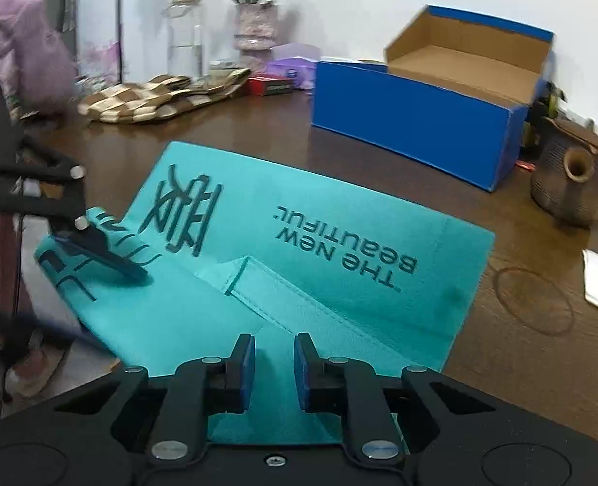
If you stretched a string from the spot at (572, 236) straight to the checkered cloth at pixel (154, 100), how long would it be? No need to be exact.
roughly 60 centimeters
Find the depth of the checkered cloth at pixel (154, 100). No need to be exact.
roughly 51 centimeters
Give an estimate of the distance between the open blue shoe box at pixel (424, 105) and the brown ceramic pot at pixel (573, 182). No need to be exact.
roughly 20 centimeters
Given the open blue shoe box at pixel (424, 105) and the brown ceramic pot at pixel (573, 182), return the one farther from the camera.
the open blue shoe box
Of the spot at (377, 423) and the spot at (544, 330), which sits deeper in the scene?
the spot at (544, 330)
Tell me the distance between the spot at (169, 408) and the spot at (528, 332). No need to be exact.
roughly 21 centimeters
